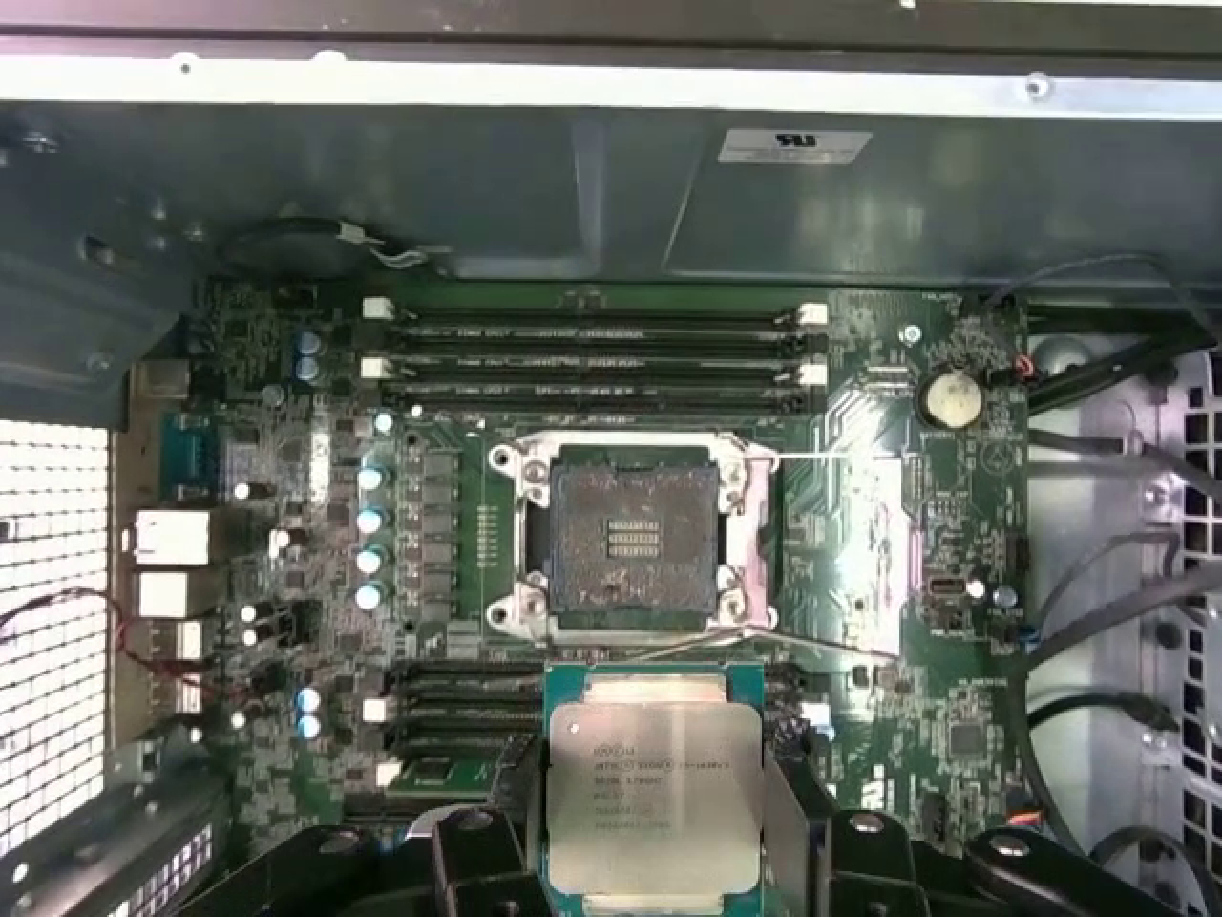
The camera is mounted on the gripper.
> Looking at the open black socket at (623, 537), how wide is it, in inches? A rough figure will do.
3 inches
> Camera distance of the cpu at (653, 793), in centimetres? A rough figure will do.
15 centimetres
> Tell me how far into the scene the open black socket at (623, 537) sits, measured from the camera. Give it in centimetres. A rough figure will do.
27 centimetres
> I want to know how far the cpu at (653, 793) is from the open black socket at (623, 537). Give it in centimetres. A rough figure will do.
12 centimetres
